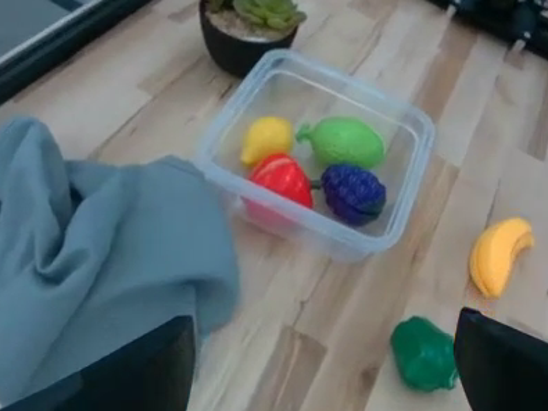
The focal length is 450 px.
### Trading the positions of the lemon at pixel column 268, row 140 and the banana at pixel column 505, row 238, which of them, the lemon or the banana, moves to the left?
the banana

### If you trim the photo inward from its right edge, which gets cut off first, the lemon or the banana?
the banana

